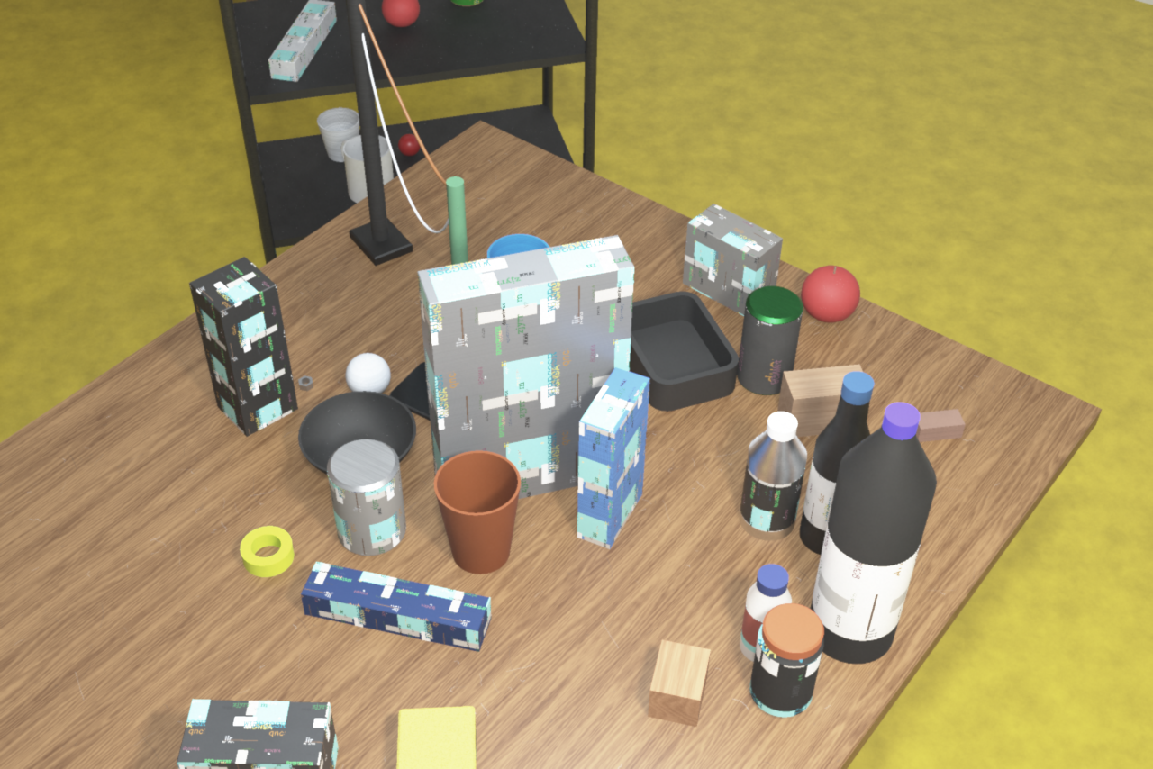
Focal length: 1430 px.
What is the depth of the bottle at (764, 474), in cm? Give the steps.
True span ≈ 5.9 cm
Edge pixels: (744, 471), (801, 480)
Span in pixels = √((801 - 744)² + (480 - 471)²) = 58 px
Distance from the camera = focal length · true span / span in pixels = 1430 · 5.9 / 58 = 145.5 cm
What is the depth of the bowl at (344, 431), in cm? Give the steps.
True span ≈ 13.2 cm
Edge pixels: (298, 439), (414, 420)
Span in pixels = √((414 - 298)² + (439 - 420)²) = 118 px
Distance from the camera = focal length · true span / span in pixels = 1430 · 13.2 / 118 = 160.0 cm
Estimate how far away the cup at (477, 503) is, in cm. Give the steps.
True span ≈ 12.9 cm
Edge pixels: (477, 451), (477, 574)
Span in pixels = 574 - 451 = 123 px
Distance from the camera = focal length · true span / span in pixels = 1430 · 12.9 / 123 = 150.0 cm
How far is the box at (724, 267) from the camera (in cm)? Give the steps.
True span ≈ 11.0 cm
Edge pixels: (710, 297), (748, 221)
Span in pixels = √((748 - 710)² + (297 - 221)²) = 85 px
Distance from the camera = focal length · true span / span in pixels = 1430 · 11.0 / 85 = 185.1 cm
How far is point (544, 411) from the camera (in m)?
1.50
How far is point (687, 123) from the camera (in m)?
3.46
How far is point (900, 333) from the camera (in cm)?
178.6
